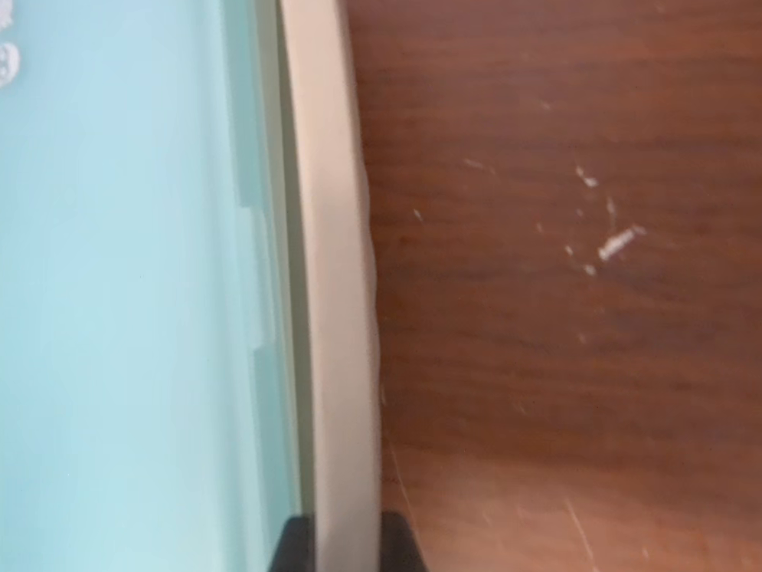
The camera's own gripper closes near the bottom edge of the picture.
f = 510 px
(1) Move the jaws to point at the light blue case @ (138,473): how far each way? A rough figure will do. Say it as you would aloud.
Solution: Three centimetres to the left, one centimetre up.
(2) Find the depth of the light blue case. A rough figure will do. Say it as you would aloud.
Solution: Ten centimetres.
